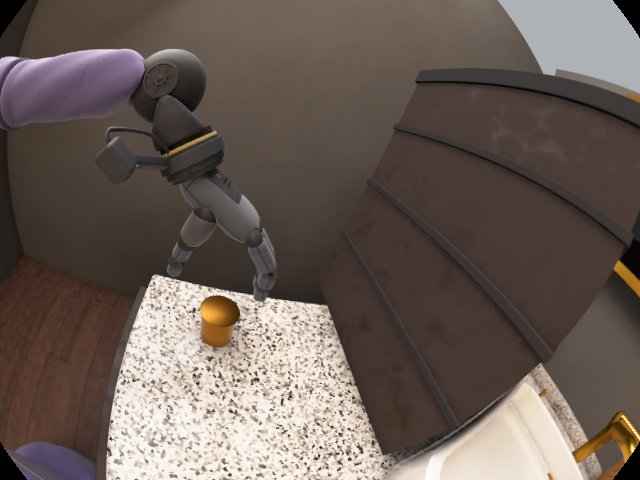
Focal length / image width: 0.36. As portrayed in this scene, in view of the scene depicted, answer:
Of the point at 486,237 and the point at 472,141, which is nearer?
the point at 486,237

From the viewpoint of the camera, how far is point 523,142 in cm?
15.8

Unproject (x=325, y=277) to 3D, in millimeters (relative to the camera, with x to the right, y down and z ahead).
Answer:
(12, 83, 501)

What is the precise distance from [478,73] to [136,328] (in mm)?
603

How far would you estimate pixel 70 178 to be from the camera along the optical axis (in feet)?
1.903

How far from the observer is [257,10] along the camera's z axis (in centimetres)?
50.3

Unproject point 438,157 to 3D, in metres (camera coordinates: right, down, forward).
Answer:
(0.166, -0.116, 0.276)

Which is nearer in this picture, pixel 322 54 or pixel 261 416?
pixel 261 416

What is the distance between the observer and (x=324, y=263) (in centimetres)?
120.7

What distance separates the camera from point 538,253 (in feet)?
0.454

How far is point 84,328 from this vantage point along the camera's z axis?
668 mm

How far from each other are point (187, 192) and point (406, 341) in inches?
11.48

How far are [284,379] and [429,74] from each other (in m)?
0.554

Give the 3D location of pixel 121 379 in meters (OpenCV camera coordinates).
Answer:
(-0.241, 0.169, 0.164)

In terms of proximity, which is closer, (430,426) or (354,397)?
(430,426)

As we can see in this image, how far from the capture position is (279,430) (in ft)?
0.696

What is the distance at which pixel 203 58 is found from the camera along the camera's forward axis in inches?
22.16

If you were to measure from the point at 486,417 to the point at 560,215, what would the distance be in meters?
0.321

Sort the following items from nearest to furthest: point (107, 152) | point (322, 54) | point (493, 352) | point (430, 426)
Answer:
point (107, 152) < point (493, 352) < point (430, 426) < point (322, 54)

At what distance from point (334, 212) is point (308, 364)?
0.803 m

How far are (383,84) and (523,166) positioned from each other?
0.840m

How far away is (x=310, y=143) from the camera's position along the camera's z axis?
2.800 feet

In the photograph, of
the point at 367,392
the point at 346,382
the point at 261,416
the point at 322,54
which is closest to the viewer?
the point at 261,416
